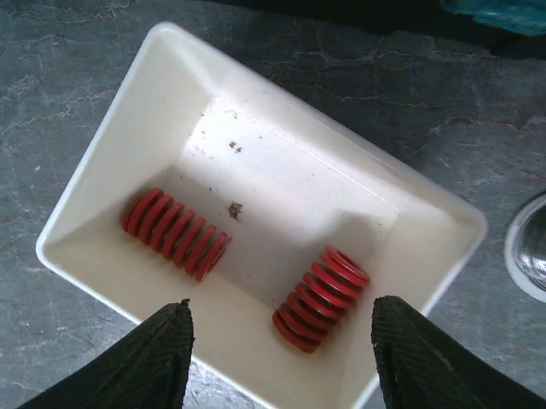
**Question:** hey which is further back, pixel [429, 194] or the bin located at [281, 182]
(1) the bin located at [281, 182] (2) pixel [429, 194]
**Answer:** 1

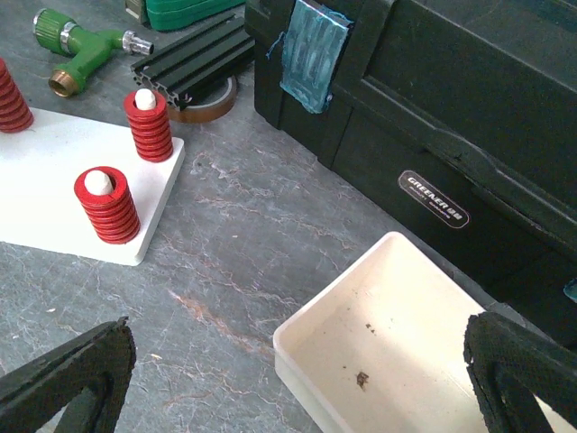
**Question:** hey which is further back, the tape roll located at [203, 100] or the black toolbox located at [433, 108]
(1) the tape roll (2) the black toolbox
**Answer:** 1

